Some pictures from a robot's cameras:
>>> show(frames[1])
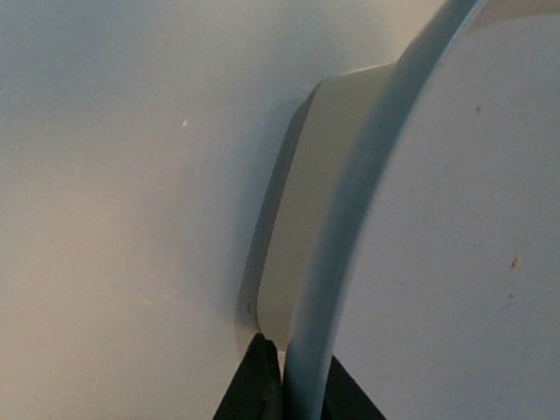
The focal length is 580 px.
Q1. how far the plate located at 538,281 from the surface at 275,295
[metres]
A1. 0.292 metres

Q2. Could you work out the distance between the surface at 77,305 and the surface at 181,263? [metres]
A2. 0.081 metres

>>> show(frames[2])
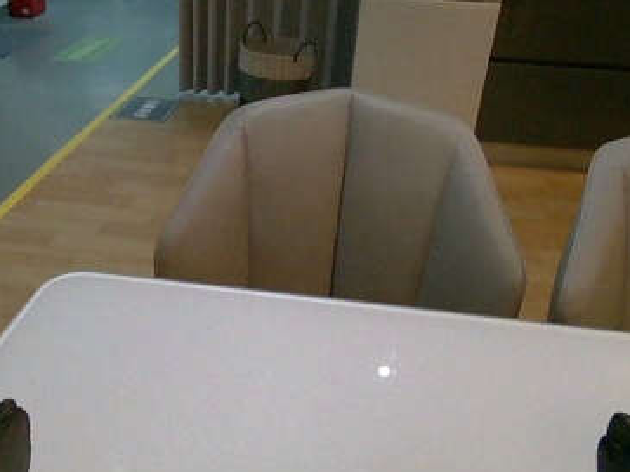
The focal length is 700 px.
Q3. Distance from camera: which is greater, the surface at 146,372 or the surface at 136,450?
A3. the surface at 146,372

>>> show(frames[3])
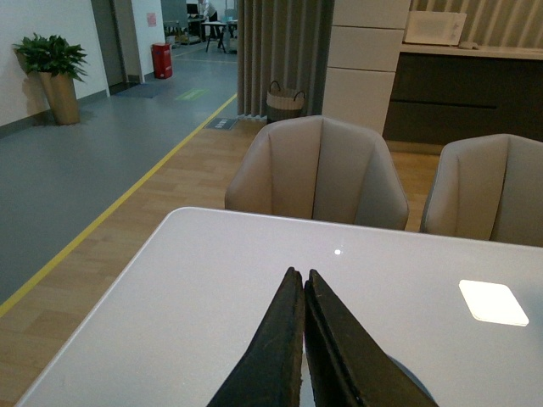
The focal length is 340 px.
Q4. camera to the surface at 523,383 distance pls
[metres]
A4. 0.449 metres

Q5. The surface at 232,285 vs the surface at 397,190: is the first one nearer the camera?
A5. yes

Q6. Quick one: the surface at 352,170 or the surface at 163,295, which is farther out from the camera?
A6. the surface at 352,170

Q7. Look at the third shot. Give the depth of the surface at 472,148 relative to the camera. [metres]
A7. 0.811 metres

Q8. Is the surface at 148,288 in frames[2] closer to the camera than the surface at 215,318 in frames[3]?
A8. no

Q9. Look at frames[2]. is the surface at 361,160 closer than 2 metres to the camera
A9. yes

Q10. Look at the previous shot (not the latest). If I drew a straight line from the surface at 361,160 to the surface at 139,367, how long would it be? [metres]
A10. 0.390 metres

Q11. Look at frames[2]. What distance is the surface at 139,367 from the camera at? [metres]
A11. 0.684 metres

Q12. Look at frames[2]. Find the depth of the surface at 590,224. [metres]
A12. 0.876 metres

